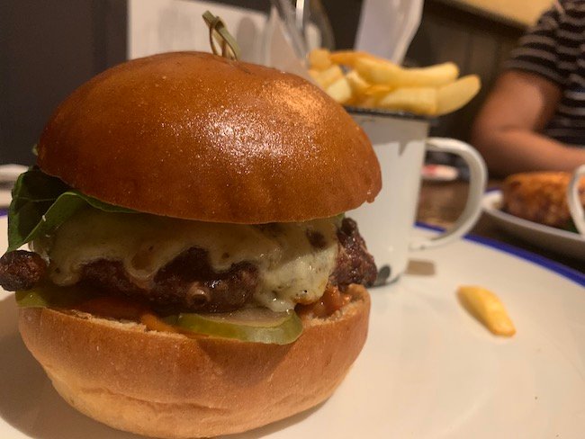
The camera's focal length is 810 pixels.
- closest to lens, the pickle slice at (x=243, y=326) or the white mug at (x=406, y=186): The pickle slice.
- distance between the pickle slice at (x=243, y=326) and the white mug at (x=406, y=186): 0.151 meters.
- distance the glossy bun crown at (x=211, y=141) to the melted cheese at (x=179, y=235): 0.033 meters.
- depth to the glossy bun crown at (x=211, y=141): 0.249 meters.
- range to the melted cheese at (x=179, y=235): 0.261 meters.
